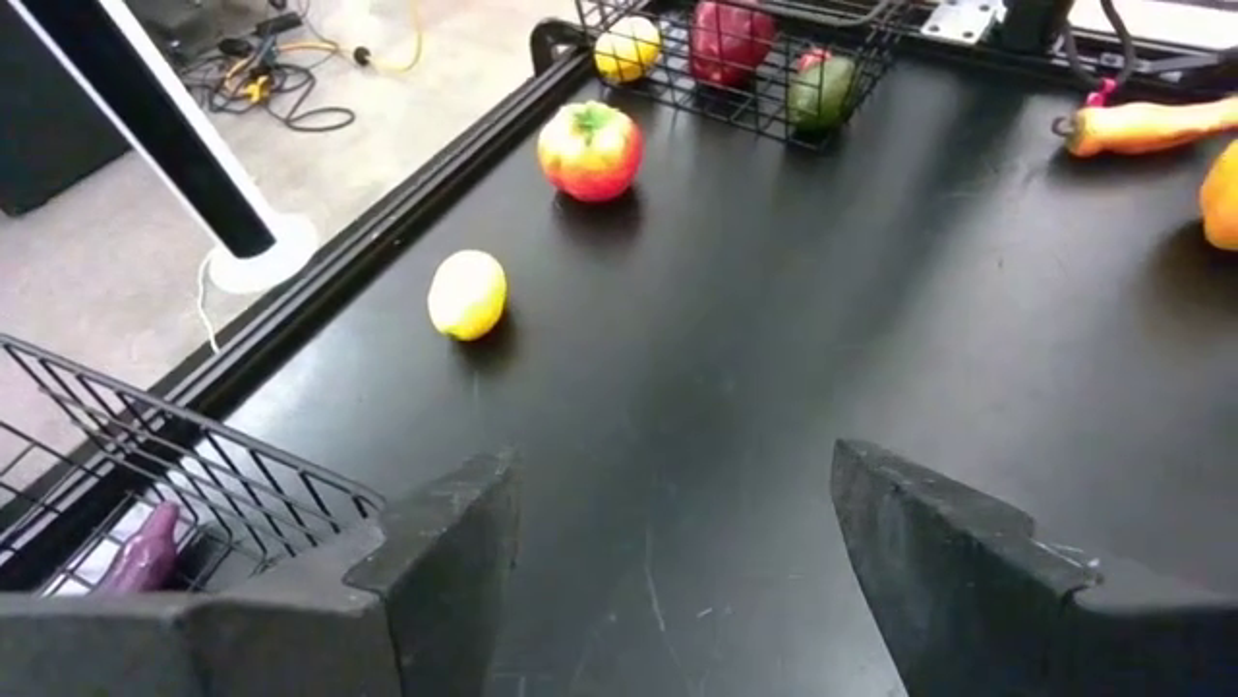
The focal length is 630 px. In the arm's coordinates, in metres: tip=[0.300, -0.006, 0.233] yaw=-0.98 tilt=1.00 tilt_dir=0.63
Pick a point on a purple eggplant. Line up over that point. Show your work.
Purple eggplant: at (144, 562)
Spot straight below the gripper: (675, 695)
Error right in the image ≈ -0.292 m
Error up in the image ≈ 0.064 m
Image right, in the arm's axes = (cos(yaw), sin(yaw)) = (cos(-0.98), sin(-0.98)) = (0.557, -0.830)
Image up, in the arm's axes = (-sin(yaw), cos(yaw)) = (0.830, 0.557)
Move = error right × image right + error up × image up = -0.292 × (0.557, -0.830) + 0.064 × (0.830, 0.557) = (-0.110, 0.278) m
Goal = tip + move = (0.300, -0.006) + (-0.110, 0.278) = (0.190, 0.272) m
Length of the move = √((-0.110)² + 0.278²) = 0.299 m
Already lined up (within 0.02 m)? 0.299 ≥ 0.02, so no
